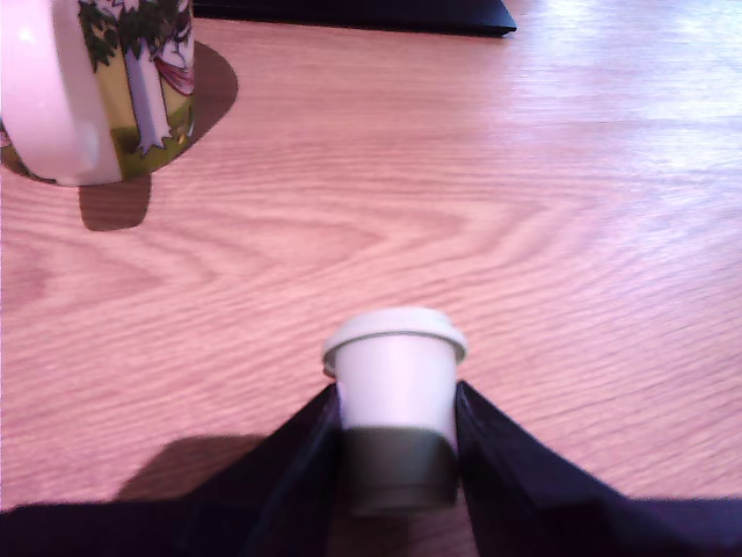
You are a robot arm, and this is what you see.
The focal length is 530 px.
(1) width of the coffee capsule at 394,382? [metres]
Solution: 0.026
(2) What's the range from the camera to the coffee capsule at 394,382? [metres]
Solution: 0.114
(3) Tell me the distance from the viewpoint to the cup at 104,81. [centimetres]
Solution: 14.9
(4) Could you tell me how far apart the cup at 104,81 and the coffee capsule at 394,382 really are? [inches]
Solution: 4.6
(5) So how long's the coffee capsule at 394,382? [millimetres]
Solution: 42
